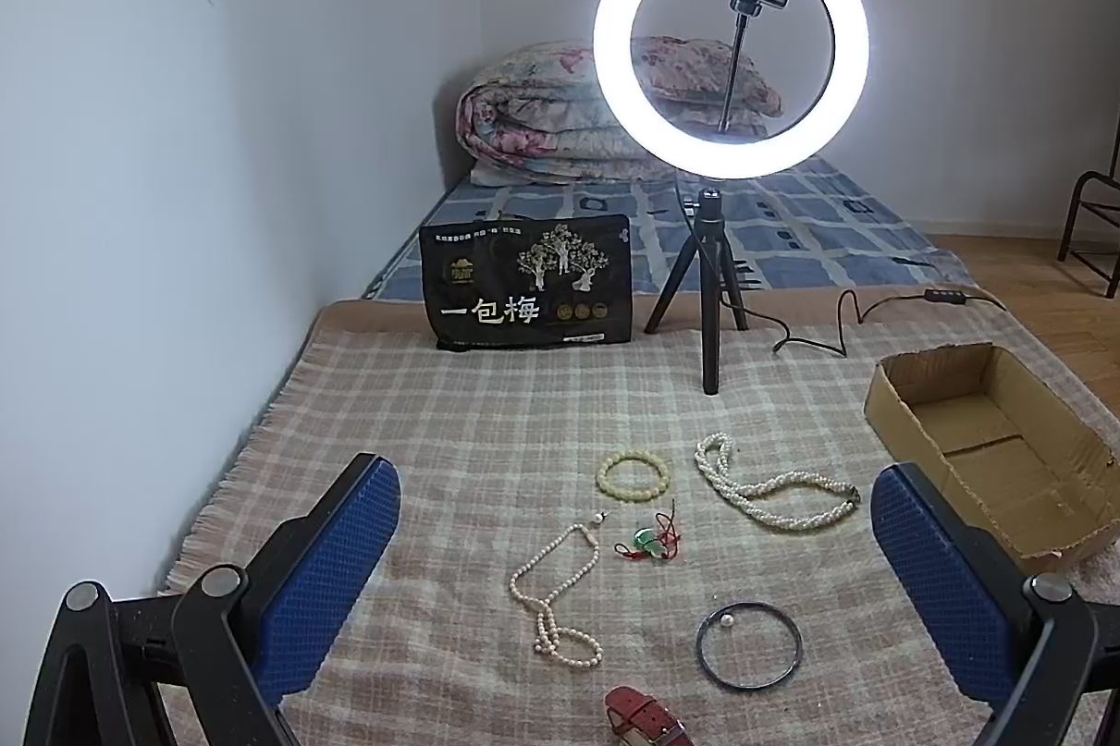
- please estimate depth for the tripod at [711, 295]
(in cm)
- Maybe 57.8 cm.
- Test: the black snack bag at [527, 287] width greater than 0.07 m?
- Yes
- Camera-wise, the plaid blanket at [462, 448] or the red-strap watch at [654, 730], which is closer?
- The red-strap watch, by the look of it.
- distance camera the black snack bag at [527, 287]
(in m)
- That's 0.618 m.
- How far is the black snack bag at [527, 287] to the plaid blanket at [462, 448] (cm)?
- Estimated: 20.3 cm.
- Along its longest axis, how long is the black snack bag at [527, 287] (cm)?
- It's 23.4 cm long.
